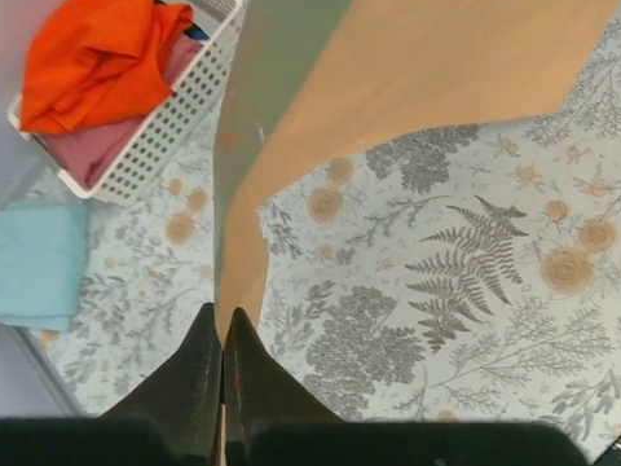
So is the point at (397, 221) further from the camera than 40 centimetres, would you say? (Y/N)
Y
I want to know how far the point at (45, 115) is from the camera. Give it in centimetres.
~63.6 centimetres
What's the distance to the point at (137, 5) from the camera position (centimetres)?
~63.3 centimetres
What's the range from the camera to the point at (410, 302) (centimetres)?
~56.7 centimetres
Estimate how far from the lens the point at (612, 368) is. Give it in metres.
~0.505 metres
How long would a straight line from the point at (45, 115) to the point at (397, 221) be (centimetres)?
~43.0 centimetres
